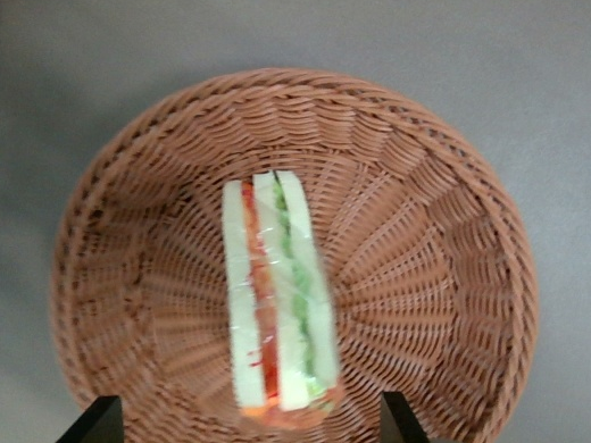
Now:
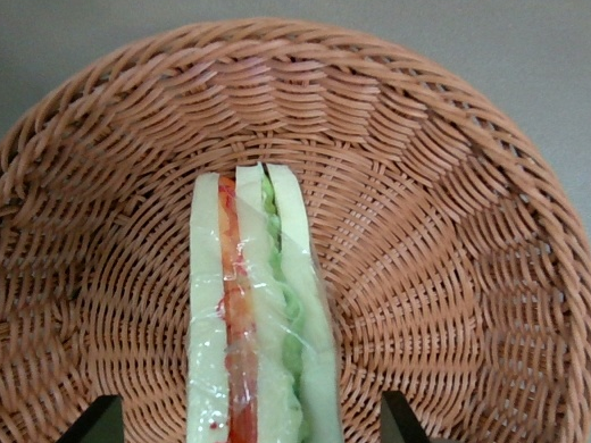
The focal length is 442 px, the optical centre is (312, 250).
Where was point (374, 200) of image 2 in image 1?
[361, 192]
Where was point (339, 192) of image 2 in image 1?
[333, 188]
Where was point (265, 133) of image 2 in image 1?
[273, 147]
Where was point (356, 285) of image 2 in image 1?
[351, 259]
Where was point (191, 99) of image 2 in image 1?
[217, 128]
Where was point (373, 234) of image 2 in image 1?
[361, 219]
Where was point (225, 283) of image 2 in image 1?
[251, 262]
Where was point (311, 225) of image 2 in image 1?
[313, 215]
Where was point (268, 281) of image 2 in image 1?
[281, 258]
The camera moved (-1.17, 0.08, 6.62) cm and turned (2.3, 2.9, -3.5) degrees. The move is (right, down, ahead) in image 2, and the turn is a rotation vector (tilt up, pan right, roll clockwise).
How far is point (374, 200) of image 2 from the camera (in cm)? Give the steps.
Match in image 1: (361, 192)
Lens distortion: small
Corrected for the turn = (361, 192) rotated by (-2.3, -2.9, 3.5) degrees = (341, 213)
Disparity in x = 341 - 374 = -33 px
Pixels from centre = 341 - 312 = 29 px
Depth = (focal length * move right - pixels from centre * move ahead) / disparity = (442 * (-1.17) - 29 * 6.62) / (-33) = (-517.14 - 191.98) / (-33) = -709.12 / (-33) = 21.5 cm
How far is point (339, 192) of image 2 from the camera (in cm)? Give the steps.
Match in image 1: (333, 188)
Lens distortion: small
Corrected for the turn = (333, 188) rotated by (-2.3, -2.9, 3.5) degrees = (314, 207)
Disparity in x = 314 - 339 = -25 px
Pixels from centre = 314 - 312 = 2 px
Depth = (focal length * move right - pixels from centre * move ahead) / disparity = (442 * (-1.17) - 2 * 6.62) / (-25) = (-517.14 - 13.24) / (-25) = -530.38 / (-25) = 21.2 cm
